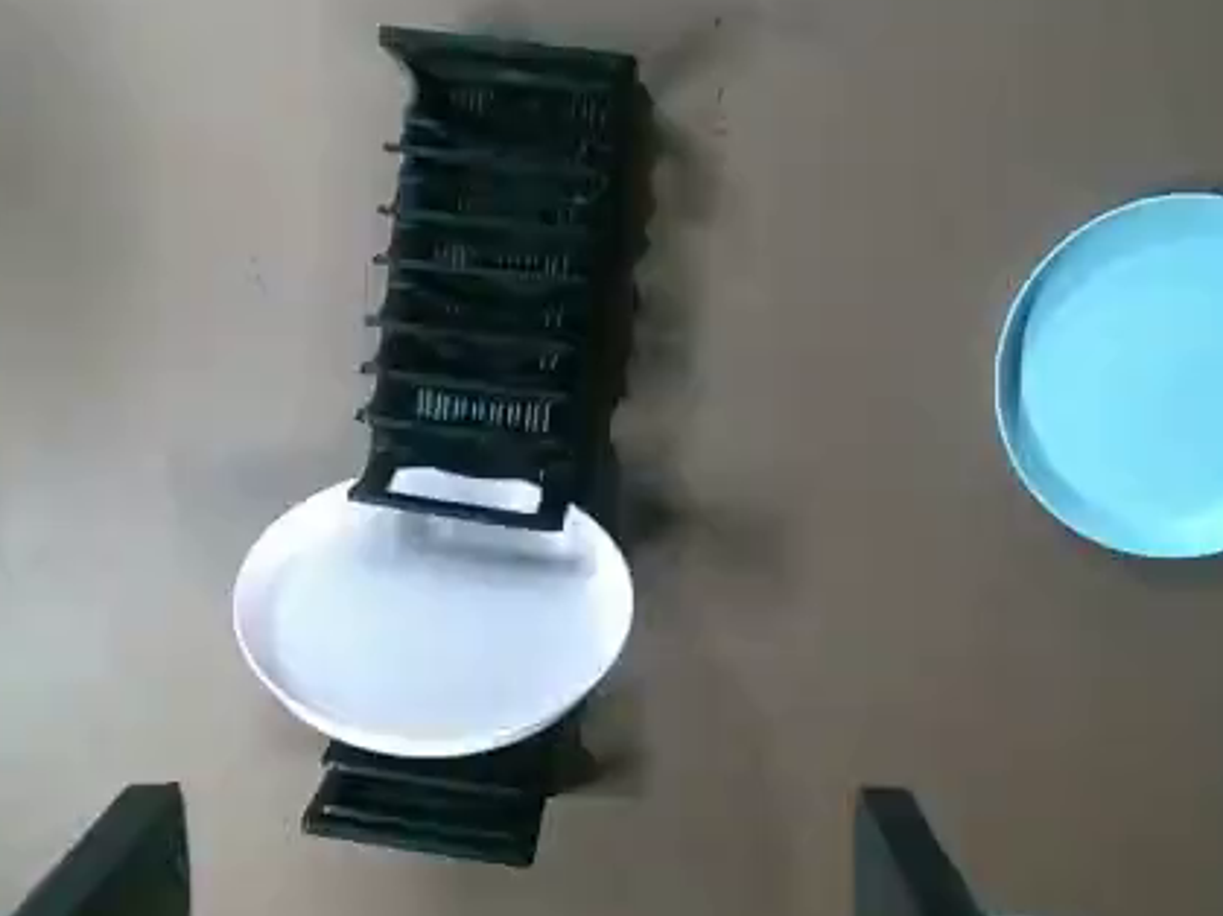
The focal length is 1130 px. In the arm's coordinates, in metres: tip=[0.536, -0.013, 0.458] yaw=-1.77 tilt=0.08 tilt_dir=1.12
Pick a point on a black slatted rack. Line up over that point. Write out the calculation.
Black slatted rack: at (506, 310)
Spot straight below the gripper: (641, 420)
Gap right in the image: about -0.065 m
Gap up in the image: about 0.060 m
Image right, in the arm's axes = (cos(yaw), sin(yaw)) = (cos(-1.77), sin(-1.77)) = (-0.198, -0.980)
Image up, in the arm's axes = (-sin(yaw), cos(yaw)) = (0.980, -0.198)
Move = gap right * image right + gap up * image up = -0.065 * (-0.198, -0.980) + 0.060 * (0.980, -0.198) = (0.072, 0.052) m
New position = tip + move = (0.536, -0.013) + (0.072, 0.052) = (0.608, 0.039) m
Distance to move = sqrt(0.072^2 + 0.052^2) = 0.089 m
Lined up before the move (within 0.02 m)? 0.089 >= 0.02, so no
